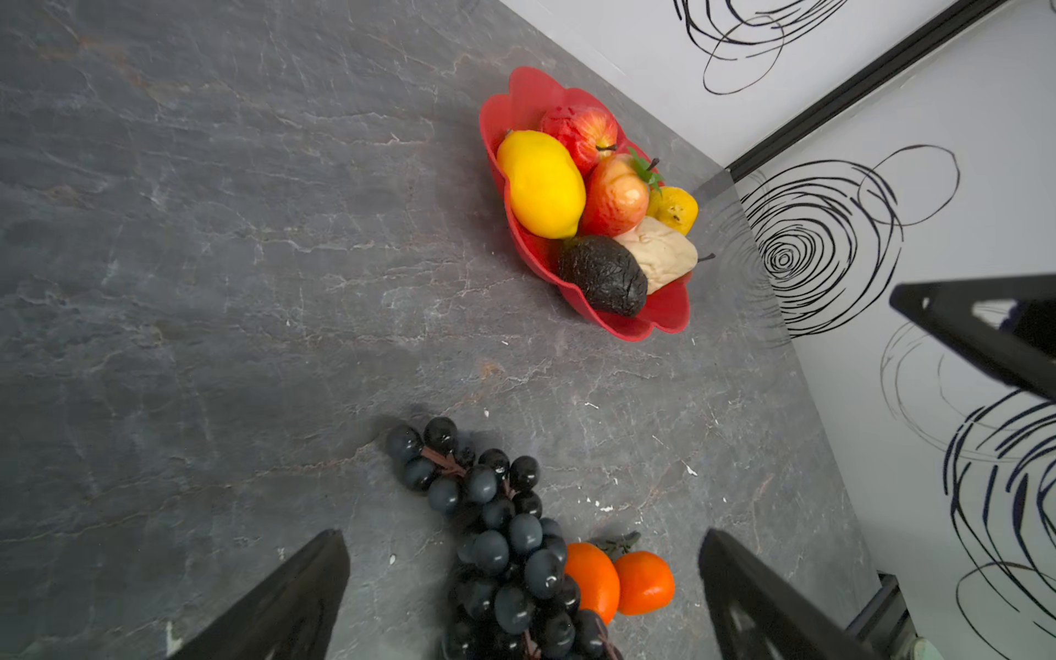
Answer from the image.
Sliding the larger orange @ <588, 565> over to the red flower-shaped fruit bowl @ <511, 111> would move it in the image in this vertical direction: up.
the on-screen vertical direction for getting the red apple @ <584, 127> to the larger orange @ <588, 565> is down
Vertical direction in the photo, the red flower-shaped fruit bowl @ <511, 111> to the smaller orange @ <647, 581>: down.
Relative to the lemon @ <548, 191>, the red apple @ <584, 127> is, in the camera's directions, 1 in to the right, 2 in up and 1 in forward.
